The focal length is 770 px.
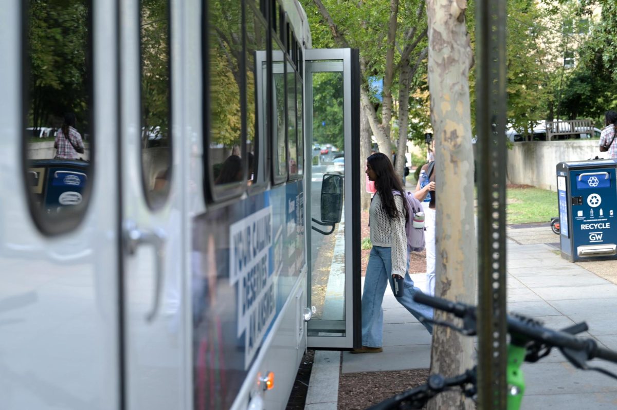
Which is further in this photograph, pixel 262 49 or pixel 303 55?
pixel 303 55

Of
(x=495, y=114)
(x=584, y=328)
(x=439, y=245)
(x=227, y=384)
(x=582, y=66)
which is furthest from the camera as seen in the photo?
(x=582, y=66)

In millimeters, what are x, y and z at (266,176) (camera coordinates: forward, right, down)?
(3736, -205, -139)

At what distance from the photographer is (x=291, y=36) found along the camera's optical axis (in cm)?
528

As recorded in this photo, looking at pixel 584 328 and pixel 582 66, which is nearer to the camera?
pixel 584 328

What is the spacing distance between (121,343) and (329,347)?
17.8 feet

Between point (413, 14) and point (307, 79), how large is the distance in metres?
7.07

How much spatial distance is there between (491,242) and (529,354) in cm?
59

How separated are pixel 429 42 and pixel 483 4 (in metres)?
2.91

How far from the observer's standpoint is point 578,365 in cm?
196

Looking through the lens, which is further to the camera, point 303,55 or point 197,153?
point 303,55

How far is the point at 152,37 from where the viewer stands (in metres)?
2.48

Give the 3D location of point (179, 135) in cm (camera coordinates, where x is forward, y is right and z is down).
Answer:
(213, -36, -19)

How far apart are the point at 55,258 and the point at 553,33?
31.1m

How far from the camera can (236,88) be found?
2.98 meters

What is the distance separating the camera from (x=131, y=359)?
1.66m

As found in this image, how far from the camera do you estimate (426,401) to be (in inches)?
85.4

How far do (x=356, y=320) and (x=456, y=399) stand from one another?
7.44 feet

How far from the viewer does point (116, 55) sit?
1678mm

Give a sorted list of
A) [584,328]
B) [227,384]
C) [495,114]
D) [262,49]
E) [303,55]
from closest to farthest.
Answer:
[495,114] < [584,328] < [227,384] < [262,49] < [303,55]

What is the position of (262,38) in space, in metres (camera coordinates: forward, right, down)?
(3.71, -0.22, -0.81)

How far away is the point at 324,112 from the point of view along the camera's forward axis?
6824 millimetres

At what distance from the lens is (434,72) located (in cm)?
450
